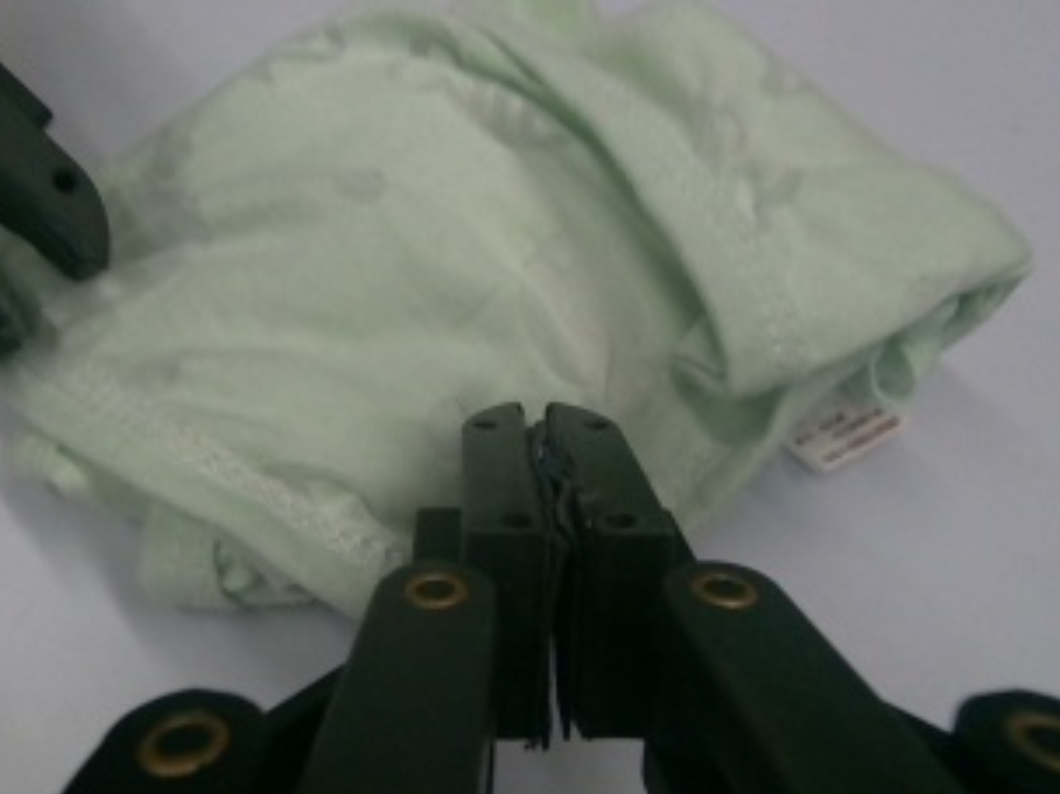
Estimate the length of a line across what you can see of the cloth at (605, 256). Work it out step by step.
Real span: about 12.4 cm
Edge pixels: (13, 389), (952, 179)
Apparent span = sqrt((952 - 13)^2 + (389 - 179)^2) = 962 px
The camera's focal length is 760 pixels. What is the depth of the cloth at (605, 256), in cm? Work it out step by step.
Distance from the camera = focal length * real span / apparent span = 760 * 12.4 / 962 = 9.8 cm
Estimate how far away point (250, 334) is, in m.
0.090
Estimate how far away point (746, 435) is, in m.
0.095
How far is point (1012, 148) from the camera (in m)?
0.179
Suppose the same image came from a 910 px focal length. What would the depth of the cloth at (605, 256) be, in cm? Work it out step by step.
Distance from the camera = focal length * real span / apparent span = 910 * 12.4 / 962 = 11.7 cm
